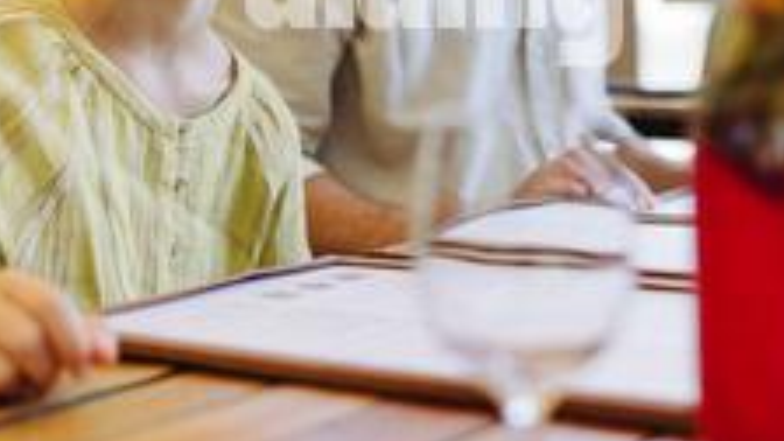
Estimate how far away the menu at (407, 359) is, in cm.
91.8
